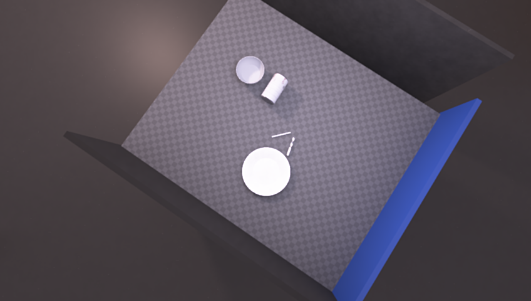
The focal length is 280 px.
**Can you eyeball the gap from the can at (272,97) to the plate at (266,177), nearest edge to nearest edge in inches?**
7 inches

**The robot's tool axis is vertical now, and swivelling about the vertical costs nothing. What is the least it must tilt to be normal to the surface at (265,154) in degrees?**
22°

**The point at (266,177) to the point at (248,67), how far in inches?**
19 inches

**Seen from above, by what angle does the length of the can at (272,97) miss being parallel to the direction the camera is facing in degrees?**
29°

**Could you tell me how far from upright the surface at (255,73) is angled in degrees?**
90°

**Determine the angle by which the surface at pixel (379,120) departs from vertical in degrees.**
90°

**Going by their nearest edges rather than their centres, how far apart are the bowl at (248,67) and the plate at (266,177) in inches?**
11 inches

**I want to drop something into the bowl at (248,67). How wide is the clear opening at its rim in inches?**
5 inches

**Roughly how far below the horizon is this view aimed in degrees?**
84°

